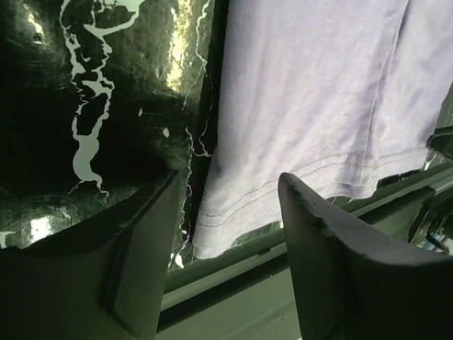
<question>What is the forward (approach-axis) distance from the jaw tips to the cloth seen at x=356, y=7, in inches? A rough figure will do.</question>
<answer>roughly 3 in</answer>
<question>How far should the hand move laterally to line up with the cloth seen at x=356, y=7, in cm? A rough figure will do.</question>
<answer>6 cm to the right</answer>
